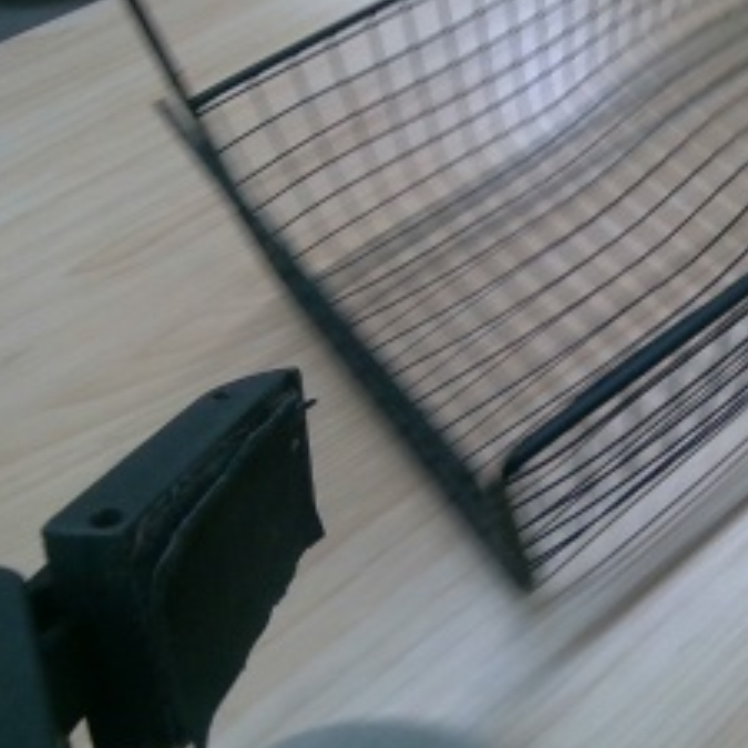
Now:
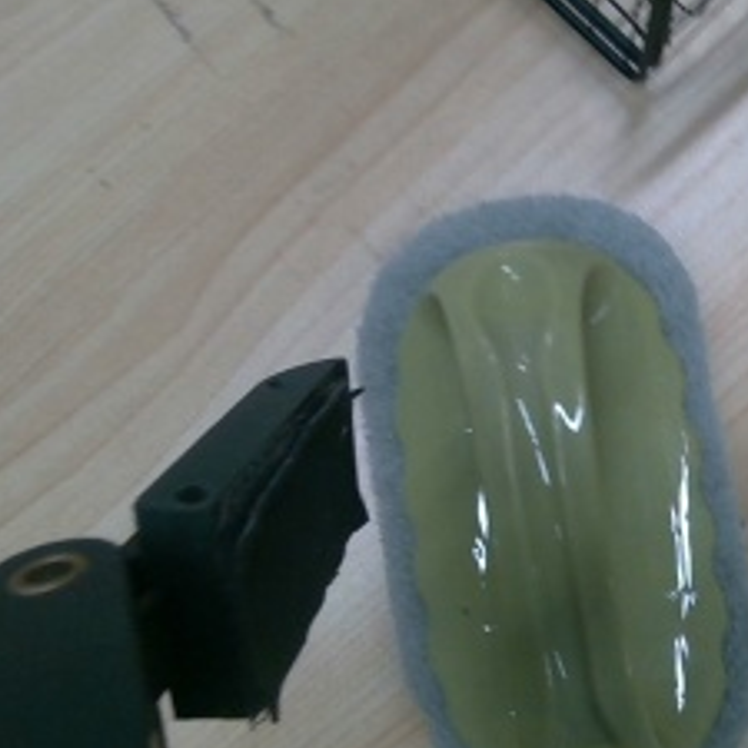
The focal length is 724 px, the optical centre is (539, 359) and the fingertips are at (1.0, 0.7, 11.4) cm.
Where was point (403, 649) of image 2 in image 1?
out of view
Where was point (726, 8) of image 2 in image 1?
[620, 517]
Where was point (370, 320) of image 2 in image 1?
out of view
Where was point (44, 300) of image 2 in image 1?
out of view
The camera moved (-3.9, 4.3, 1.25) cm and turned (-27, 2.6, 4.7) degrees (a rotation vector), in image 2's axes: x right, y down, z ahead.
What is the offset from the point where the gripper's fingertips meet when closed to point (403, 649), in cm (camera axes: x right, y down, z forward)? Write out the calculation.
Same point in image 1: out of view, so can't triangulate
Depth by eye ≈ 17.4 cm
Right of the camera = (x − centre x) × depth ÷ focal length = (403 − 539) × 17.4 ÷ 724 = -3.3 cm
Down from the camera = (y − centre y) × depth ÷ focal length = (649 − 359) × 17.4 ÷ 724 = 7.0 cm
From the fingertips = (right, down, depth) − fingertips = (-3.3, 7.0, 17.4) − (1.0, 0.7, 11.4) = (-4.3, 6.3, 6.0) cm
Between the fingers? no
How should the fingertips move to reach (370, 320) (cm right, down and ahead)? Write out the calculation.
Same point in image 1: out of view, so can't triangulate
Depth by eye ≈ 18.5 cm
Right of the camera = (x − centre x) × depth ÷ focal length = (370 − 539) × 18.5 ÷ 724 = -4.3 cm
Down from the camera = (y − centre y) × depth ÷ focal length = (320 − 359) × 18.5 ÷ 724 = -1.0 cm
From the fingertips = (right, down, depth) − fingertips = (-4.3, -1.0, 18.5) − (1.0, 0.7, 11.4) = (-5.3, -1.7, 7.1) cm
Between the fingers? no
